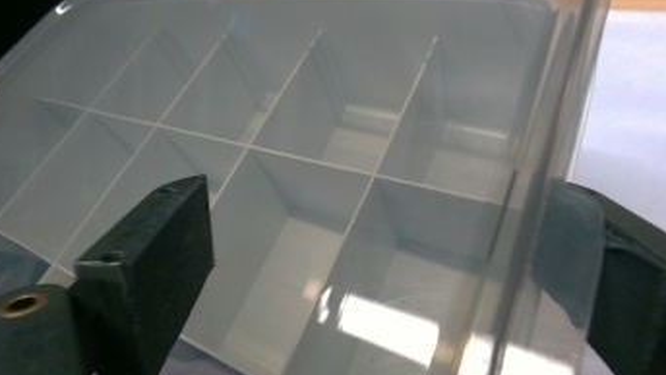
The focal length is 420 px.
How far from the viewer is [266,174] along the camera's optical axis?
196 mm

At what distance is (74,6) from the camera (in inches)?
10.73

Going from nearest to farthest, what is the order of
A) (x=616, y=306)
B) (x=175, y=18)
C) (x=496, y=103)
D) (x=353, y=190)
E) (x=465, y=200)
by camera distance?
(x=616, y=306) < (x=465, y=200) < (x=353, y=190) < (x=496, y=103) < (x=175, y=18)

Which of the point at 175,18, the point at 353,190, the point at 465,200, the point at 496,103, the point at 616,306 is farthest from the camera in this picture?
the point at 175,18

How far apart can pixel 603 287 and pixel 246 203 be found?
0.147 meters

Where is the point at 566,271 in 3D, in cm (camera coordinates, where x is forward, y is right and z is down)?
(7.6, 4.2, 1.5)

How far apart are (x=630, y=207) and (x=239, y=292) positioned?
6.98 inches

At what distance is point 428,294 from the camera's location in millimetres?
182

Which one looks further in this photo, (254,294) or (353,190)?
(254,294)

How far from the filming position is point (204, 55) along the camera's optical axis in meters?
0.276

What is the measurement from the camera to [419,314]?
0.179 m

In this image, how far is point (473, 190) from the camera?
0.199m

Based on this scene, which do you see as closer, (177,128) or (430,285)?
(430,285)

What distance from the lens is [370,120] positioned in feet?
0.788

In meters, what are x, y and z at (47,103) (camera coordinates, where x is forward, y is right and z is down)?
(0.271, -0.186, -0.055)

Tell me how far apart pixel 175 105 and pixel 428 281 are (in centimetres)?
15.4

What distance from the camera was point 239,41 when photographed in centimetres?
24.7

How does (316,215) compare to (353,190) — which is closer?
(353,190)

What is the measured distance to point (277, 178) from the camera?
0.638ft

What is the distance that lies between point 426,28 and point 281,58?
0.096m

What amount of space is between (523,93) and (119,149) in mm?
231

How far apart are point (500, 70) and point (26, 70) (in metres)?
0.280

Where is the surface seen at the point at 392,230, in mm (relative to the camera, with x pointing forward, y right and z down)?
(182, 25, 19)
